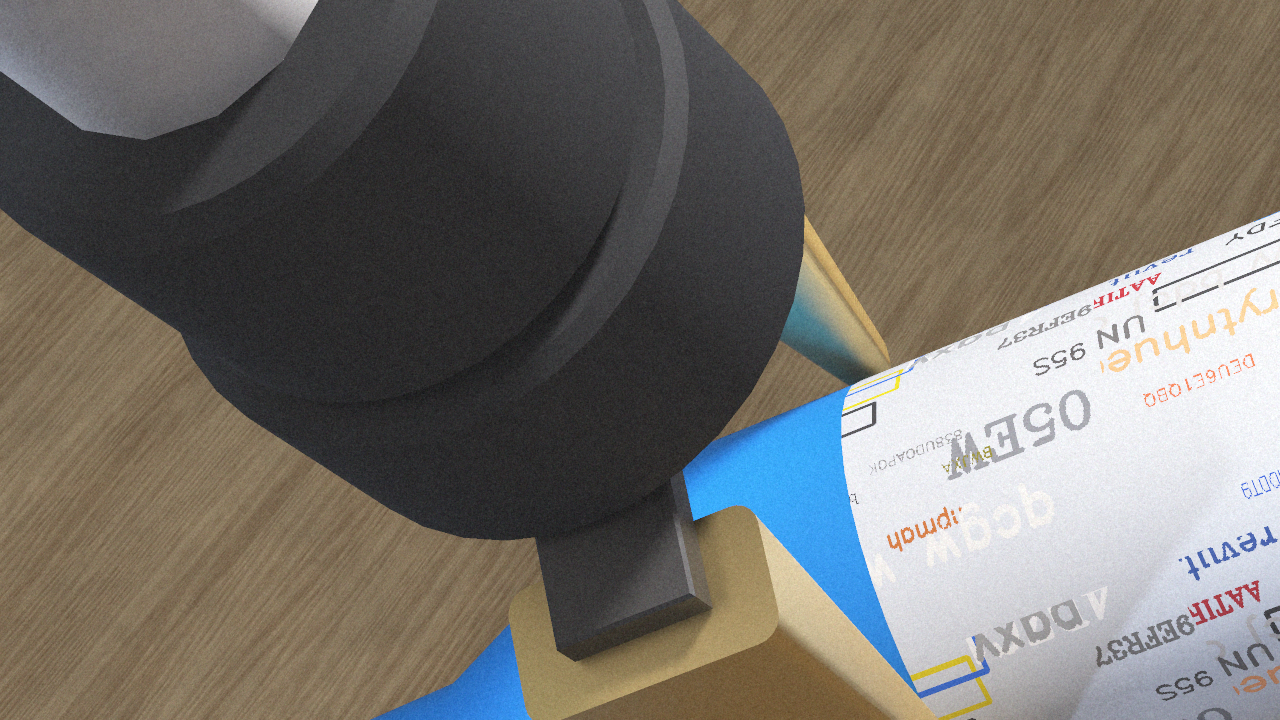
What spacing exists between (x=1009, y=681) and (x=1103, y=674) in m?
0.01

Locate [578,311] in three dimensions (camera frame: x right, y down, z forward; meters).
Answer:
(-0.007, -0.006, 0.395)

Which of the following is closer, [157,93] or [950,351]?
[157,93]

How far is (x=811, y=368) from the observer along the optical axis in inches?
85.45

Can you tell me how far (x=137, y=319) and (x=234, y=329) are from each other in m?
1.86

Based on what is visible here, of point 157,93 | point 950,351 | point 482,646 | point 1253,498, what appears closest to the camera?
point 157,93

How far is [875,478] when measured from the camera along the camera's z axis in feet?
1.74

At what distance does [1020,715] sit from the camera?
52.4 cm

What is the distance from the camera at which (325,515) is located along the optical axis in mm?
2100

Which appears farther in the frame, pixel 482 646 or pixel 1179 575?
pixel 482 646

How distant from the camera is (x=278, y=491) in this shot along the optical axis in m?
2.12

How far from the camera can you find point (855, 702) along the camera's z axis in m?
0.45

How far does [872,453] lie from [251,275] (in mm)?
184

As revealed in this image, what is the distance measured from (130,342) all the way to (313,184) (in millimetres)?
1877

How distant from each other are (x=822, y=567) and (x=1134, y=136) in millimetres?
1816

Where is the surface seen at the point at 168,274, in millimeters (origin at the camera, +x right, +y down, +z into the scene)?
(-51, -9, 368)

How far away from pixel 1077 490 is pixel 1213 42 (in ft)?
6.24

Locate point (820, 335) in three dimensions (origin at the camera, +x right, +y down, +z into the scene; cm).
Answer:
(3.0, -0.4, 55.4)

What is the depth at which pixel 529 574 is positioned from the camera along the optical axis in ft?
6.76

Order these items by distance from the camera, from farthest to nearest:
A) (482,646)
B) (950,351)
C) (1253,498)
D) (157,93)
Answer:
1. (482,646)
2. (950,351)
3. (1253,498)
4. (157,93)

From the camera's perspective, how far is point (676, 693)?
43.0 cm

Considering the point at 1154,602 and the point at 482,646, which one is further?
the point at 482,646

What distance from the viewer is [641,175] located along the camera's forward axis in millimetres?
398
